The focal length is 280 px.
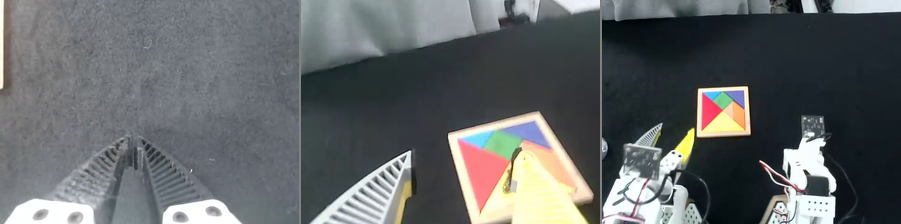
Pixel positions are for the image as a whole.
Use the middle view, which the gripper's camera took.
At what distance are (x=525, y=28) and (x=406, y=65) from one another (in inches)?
8.98

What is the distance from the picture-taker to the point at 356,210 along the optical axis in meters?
0.090

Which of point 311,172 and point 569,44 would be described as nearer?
point 311,172

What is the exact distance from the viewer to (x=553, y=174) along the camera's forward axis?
0.311 meters

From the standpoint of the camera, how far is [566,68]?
1.408 ft

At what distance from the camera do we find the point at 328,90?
479 millimetres

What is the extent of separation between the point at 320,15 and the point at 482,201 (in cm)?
40.9

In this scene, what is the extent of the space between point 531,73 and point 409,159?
35.0 cm

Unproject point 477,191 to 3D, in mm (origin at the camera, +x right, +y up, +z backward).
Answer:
(28, -86, -307)

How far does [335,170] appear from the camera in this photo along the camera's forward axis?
35.2 centimetres

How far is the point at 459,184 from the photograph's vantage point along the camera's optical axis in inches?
12.47

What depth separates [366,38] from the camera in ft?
1.706

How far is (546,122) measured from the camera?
0.363 metres

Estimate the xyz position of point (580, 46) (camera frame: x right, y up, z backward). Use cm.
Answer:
(20.5, 10.4, -46.1)

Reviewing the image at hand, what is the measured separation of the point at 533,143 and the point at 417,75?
0.227 metres

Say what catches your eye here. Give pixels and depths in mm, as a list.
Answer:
- tray [492,127]: 366 mm

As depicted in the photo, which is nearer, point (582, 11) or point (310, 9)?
point (310, 9)

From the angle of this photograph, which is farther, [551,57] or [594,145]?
[551,57]
